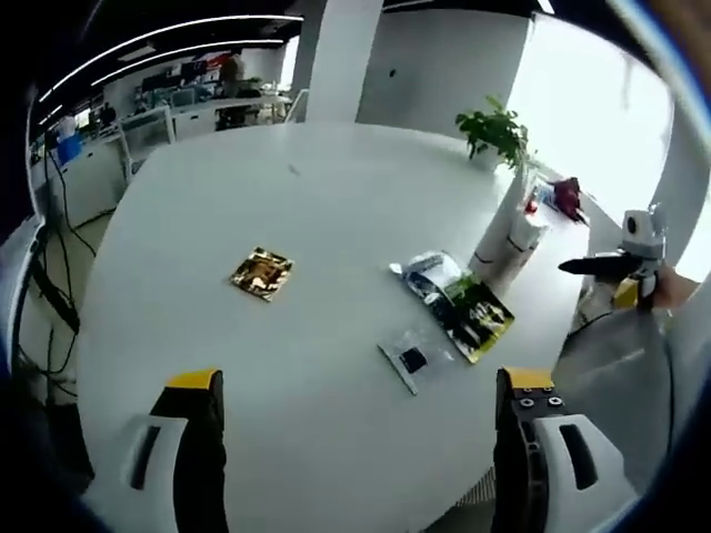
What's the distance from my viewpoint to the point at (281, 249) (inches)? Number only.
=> 11.7
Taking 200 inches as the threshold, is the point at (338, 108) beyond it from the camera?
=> Nope.
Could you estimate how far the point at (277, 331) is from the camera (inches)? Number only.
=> 8.5
